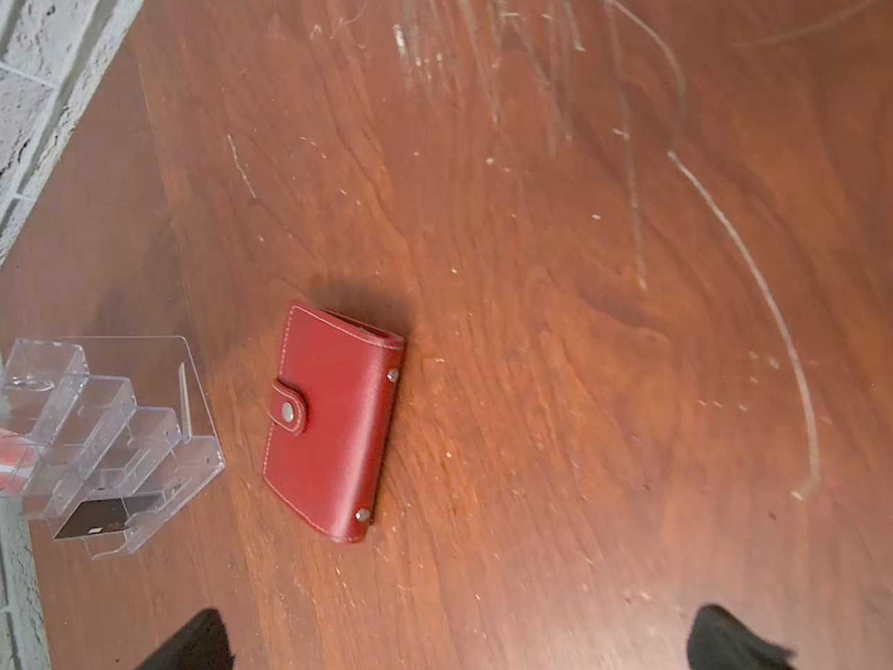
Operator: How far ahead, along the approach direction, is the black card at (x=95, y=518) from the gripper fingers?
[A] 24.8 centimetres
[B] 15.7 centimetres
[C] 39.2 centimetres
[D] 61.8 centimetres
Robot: A
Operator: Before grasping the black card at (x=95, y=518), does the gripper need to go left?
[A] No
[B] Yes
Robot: B
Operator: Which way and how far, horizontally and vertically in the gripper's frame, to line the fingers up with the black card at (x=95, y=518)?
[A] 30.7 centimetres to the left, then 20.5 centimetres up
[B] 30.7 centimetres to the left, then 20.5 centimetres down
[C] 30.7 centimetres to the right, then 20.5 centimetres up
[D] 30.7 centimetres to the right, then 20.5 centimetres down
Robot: B
